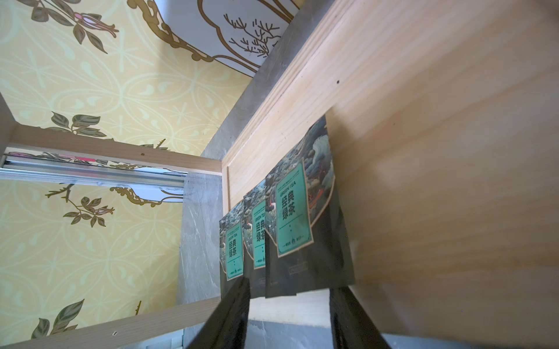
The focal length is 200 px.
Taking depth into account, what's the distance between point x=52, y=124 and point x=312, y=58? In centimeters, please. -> My estimate is 52.4 centimeters.
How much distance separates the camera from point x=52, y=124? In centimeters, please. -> Looks like 37.9 centimeters.
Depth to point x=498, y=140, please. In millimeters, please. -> Point x=498, y=140 sits about 67 millimeters away.
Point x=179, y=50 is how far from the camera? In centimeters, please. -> That's 28.1 centimeters.
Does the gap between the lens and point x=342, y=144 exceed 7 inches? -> No.
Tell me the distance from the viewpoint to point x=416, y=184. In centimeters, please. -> The camera is 8.6 centimeters from point x=416, y=184.
